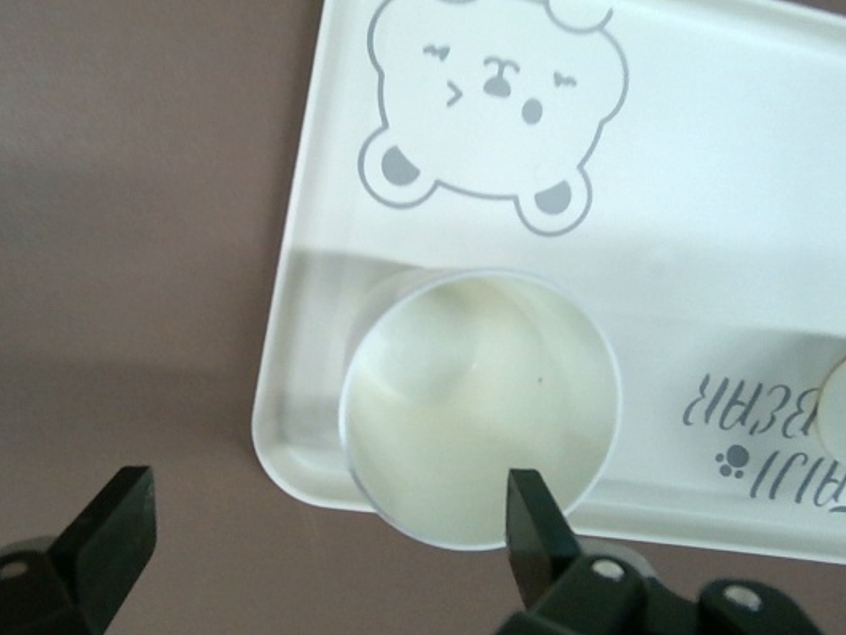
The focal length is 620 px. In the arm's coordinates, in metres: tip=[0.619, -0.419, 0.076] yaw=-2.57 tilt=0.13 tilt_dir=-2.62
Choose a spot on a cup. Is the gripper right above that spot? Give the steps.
Cup: pixel (481, 404)
Spot straight below the gripper: (317, 416)
Offset right in the image ≈ 0.062 m
Offset up in the image ≈ 0.003 m
Image right, in the arm's axes = (cos(yaw), sin(yaw)) = (cos(-2.57), sin(-2.57)) = (-0.841, -0.541)
Image up, in the arm's axes = (-sin(yaw), cos(yaw)) = (0.541, -0.841)
Move = offset right × image right + offset up × image up = 0.062 × (-0.841, -0.541) + 0.003 × (0.541, -0.841) = (-0.051, -0.036) m
Target = tip + move = (0.619, -0.419) + (-0.051, -0.036) = (0.568, -0.455) m
Length of the move = √((-0.051)² + (-0.036)²) = 0.062 m
Lined up (within 0.02 m)? 0.062 ≥ 0.02, so no
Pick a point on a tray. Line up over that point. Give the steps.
Tray: pixel (747, 166)
Spot straight below the gripper: (317, 416)
Offset right in the image ≈ 0.179 m
Offset up in the image ≈ 0.092 m
Image right, in the arm's axes = (cos(yaw), sin(yaw)) = (cos(-2.57), sin(-2.57)) = (-0.841, -0.541)
Image up, in the arm's axes = (-sin(yaw), cos(yaw)) = (0.541, -0.841)
Move = offset right × image right + offset up × image up = 0.179 × (-0.841, -0.541) + 0.092 × (0.541, -0.841) = (-0.101, -0.174) m
Target = tip + move = (0.619, -0.419) + (-0.101, -0.174) = (0.518, -0.593) m
Length of the move = √((-0.101)² + (-0.174)²) = 0.201 m
Lined up already (within 0.02 m)? 0.201 ≥ 0.02, so no
